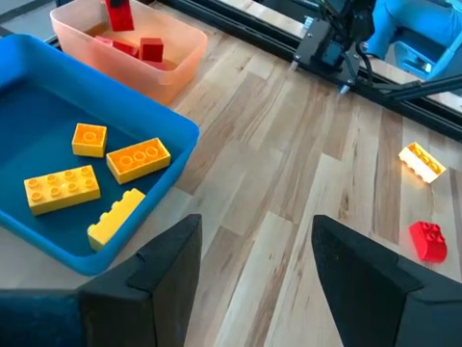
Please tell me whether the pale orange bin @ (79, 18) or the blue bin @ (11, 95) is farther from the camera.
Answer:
Of the pale orange bin @ (79, 18) and the blue bin @ (11, 95), the one sitting further away is the pale orange bin.
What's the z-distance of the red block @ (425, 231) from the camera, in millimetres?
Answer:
The red block @ (425, 231) appears at a camera distance of 400 mm.
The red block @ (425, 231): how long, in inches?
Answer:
Measured along its longest side, the red block @ (425, 231) is about 2.0 in.
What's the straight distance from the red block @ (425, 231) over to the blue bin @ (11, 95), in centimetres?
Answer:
The 3D distance between the red block @ (425, 231) and the blue bin @ (11, 95) comes to 55.3 cm.
